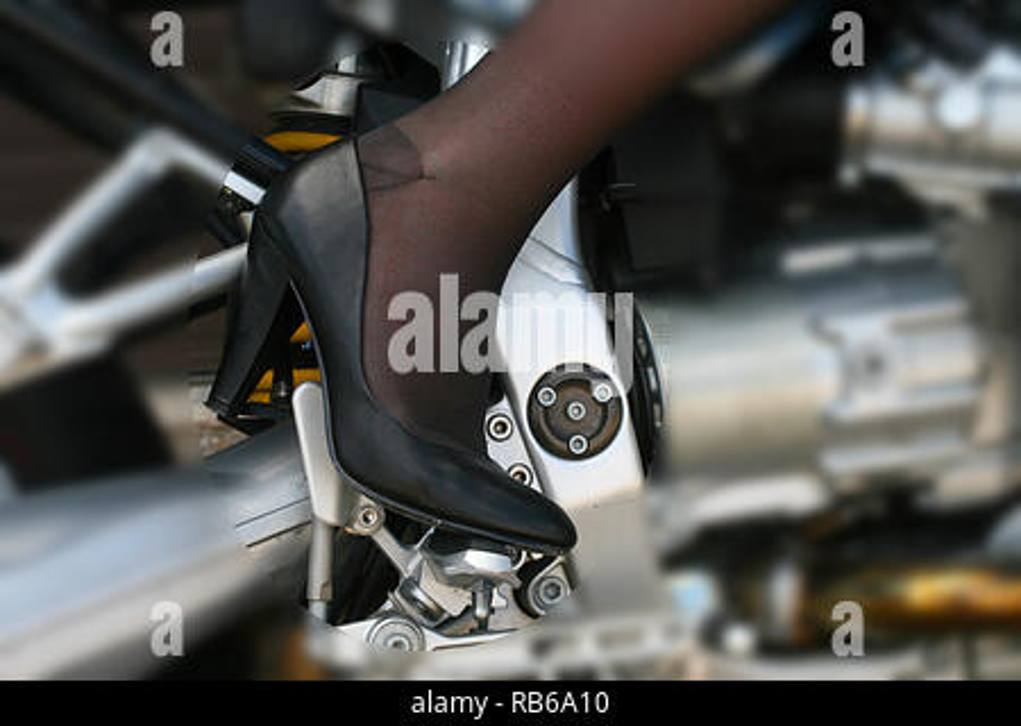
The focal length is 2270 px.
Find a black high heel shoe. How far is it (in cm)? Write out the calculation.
Pixel: (355, 416)
Opposite edges: (273, 184), (486, 538)
Size in the image = √((486 − 273)² + (538 − 184)²) = 413 px
Physical size ≈ 22.0 cm
Distance = focal length × physical size / size in the image = 2270 × 22.0 / 413 = 120.9 cm
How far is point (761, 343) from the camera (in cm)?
118.9
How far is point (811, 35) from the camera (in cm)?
116.8
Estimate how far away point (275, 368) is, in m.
1.300
